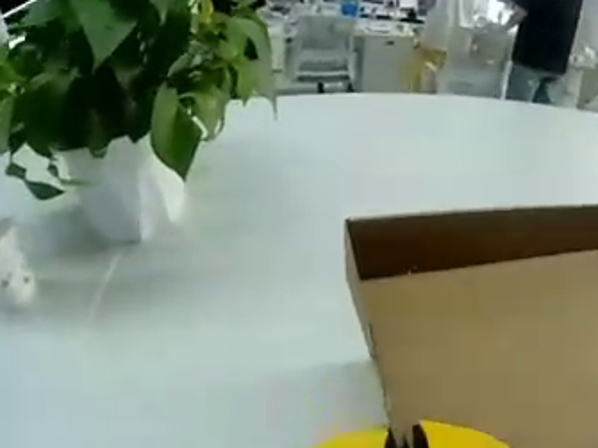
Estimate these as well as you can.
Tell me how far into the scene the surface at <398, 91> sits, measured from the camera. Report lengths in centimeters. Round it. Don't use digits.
Two hundred eighty-one centimetres
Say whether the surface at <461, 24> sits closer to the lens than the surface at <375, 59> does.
Yes
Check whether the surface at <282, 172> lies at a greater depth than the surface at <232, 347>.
Yes
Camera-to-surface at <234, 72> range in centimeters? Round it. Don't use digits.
Thirty-nine centimetres
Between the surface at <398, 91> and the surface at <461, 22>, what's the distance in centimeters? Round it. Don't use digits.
Eighty-four centimetres
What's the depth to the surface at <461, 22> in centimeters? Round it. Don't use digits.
Two hundred six centimetres
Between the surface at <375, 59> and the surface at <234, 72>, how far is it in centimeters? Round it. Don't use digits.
Two hundred sixty-four centimetres
